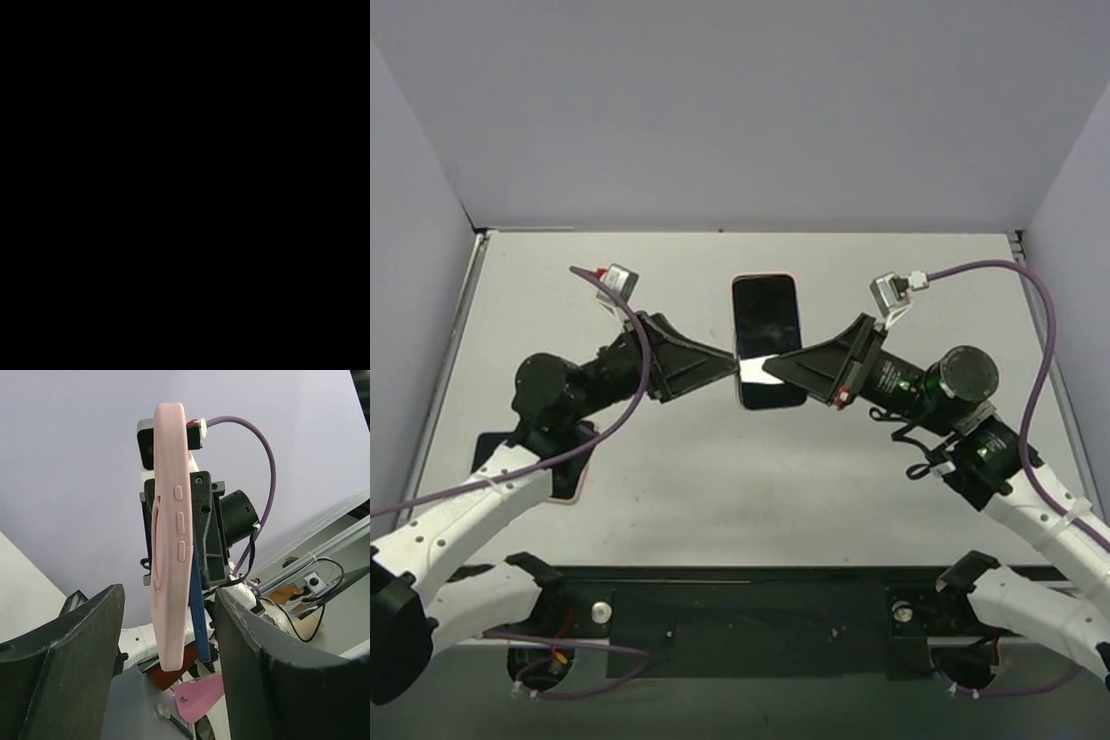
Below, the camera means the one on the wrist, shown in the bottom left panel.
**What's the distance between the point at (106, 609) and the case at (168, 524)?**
Close to 4.5cm.

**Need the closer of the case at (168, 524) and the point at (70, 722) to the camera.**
The point at (70, 722) is nearer.

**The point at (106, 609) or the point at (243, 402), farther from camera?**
I'd go with the point at (243, 402).

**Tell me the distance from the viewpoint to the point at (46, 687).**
6.7cm or so.

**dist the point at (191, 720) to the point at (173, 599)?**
I get 95.7cm.

